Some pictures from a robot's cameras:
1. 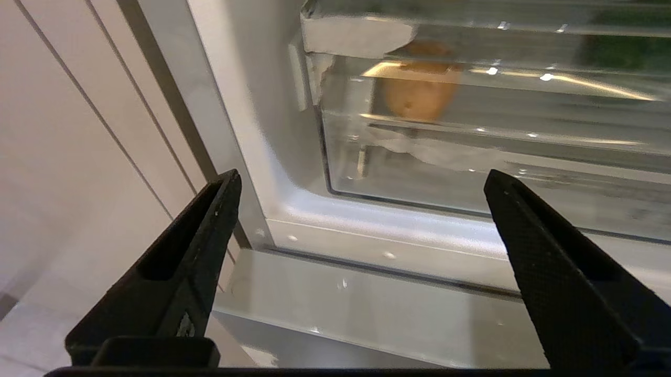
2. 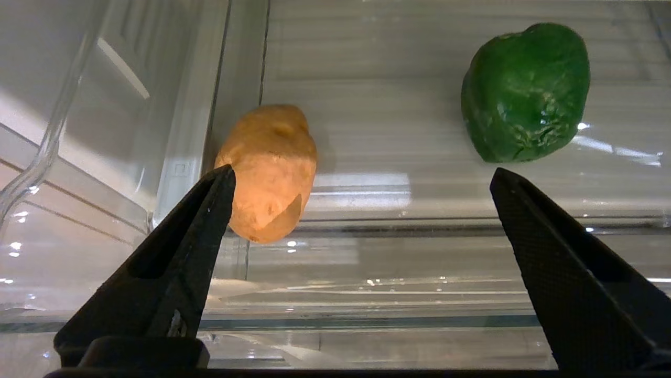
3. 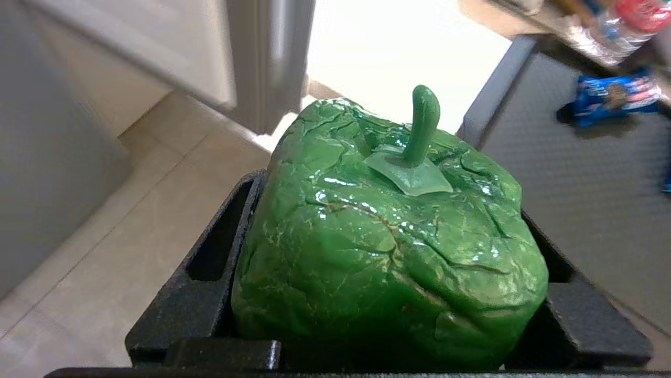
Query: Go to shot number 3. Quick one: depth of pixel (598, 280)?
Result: About 328 mm from the camera.
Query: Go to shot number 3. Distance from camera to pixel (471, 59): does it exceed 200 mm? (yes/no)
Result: Yes.
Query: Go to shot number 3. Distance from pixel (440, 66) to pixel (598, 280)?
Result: Estimated: 296 mm.
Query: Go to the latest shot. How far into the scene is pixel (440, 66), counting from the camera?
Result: Approximately 437 mm.
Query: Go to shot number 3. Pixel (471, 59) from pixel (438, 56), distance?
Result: Roughly 42 mm.
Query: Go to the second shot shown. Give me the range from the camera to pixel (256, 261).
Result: It's roughly 286 mm from the lens.
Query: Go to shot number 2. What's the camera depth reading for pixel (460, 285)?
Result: Depth: 274 mm.
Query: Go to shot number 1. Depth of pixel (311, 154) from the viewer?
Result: Around 249 mm.
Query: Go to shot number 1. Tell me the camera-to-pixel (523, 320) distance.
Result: It's roughly 261 mm from the lens.
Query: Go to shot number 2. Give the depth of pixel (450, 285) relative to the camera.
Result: Maybe 274 mm.
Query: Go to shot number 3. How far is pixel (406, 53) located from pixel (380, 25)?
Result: About 57 mm.
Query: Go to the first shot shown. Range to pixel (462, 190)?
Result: Somewhere near 251 mm.
